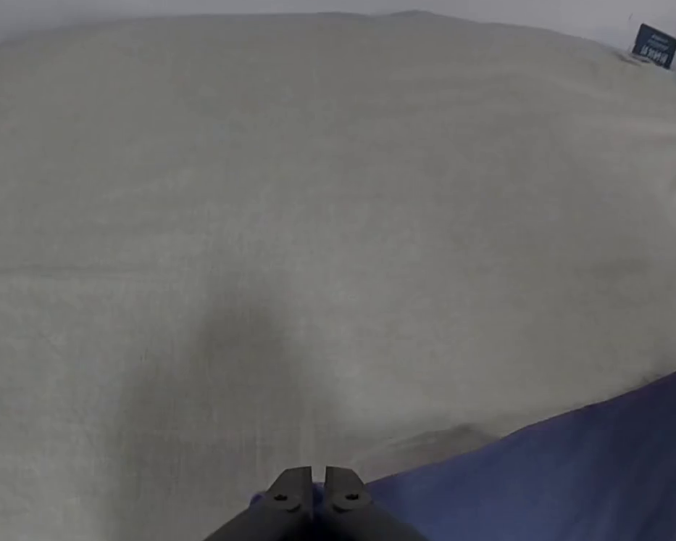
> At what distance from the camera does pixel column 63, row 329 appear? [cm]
20.9 centimetres
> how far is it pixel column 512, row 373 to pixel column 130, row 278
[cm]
24.1 centimetres
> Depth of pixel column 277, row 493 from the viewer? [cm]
9.1 centimetres
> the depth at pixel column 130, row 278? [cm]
23.8 centimetres
